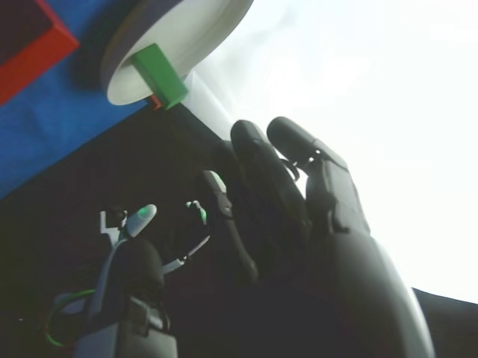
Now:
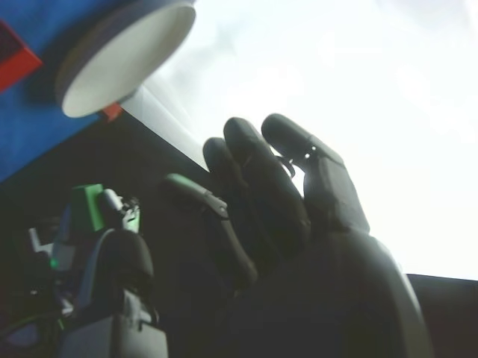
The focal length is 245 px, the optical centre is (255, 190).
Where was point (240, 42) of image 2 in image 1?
[301, 22]
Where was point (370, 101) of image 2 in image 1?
[455, 98]
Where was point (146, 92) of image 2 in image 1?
[195, 77]
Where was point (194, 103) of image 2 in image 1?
[243, 91]
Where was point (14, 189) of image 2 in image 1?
[64, 172]
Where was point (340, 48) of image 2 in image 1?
[426, 32]
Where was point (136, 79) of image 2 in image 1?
[186, 64]
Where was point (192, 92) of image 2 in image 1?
[242, 79]
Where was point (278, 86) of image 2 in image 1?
[341, 75]
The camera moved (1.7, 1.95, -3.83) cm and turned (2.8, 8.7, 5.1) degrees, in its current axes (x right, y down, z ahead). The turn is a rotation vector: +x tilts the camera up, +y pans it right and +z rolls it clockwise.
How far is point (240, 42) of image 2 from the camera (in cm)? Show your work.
In image 1: (301, 22)
Lens distortion: small
With the camera's turn undone = (301, 22) rotated by (-2.8, -8.7, -5.1) degrees = (249, 39)
Disparity in x = 249 - 240 = 9 px, too small to triangulate
Estimated depth ≈ 41.7 cm
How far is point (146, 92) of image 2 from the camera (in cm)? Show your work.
In image 1: (195, 77)
Lens distortion: small
With the camera's turn undone = (195, 77) rotated by (-2.8, -8.7, -5.1) degrees = (146, 93)
Disparity in y = 93 - 92 = 1 px, too small to triangulate
Estimated depth ≈ 52.5 cm
